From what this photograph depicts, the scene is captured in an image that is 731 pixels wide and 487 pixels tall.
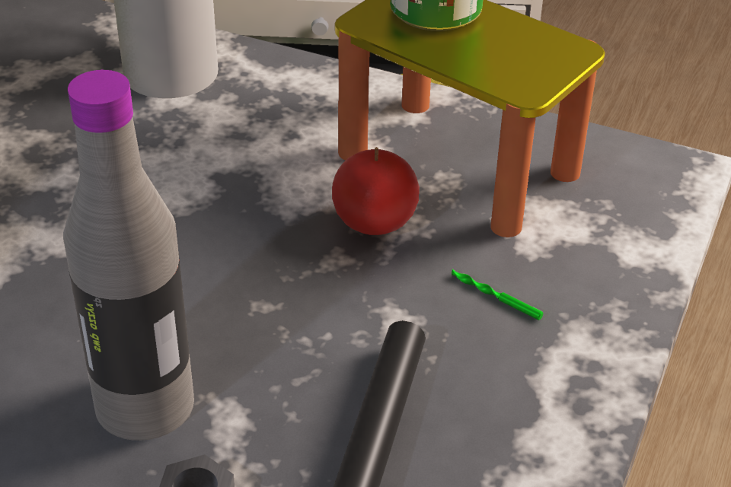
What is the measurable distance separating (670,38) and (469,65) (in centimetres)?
206.7

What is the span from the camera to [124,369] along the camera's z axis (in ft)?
2.370

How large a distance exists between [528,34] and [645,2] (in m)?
2.139

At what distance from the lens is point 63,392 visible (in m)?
0.791

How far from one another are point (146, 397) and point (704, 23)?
7.805ft

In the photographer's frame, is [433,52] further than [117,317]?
Yes

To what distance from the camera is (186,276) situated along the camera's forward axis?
2.858 feet

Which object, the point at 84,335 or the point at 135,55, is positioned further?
the point at 135,55

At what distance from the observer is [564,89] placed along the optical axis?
0.851 meters

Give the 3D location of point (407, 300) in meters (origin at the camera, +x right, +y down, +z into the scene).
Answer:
(0.028, 0.038, 0.856)

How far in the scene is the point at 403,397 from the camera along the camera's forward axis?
767mm

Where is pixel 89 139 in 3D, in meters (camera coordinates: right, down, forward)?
(-0.137, -0.051, 0.638)

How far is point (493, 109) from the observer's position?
3.361ft

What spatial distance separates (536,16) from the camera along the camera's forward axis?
204.8 centimetres

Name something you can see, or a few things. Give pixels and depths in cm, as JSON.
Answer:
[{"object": "bottle", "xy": [125, 271], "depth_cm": 67.5}]

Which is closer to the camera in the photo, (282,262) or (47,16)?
(282,262)

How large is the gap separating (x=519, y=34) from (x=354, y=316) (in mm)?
233

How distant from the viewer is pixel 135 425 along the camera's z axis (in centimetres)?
75.4
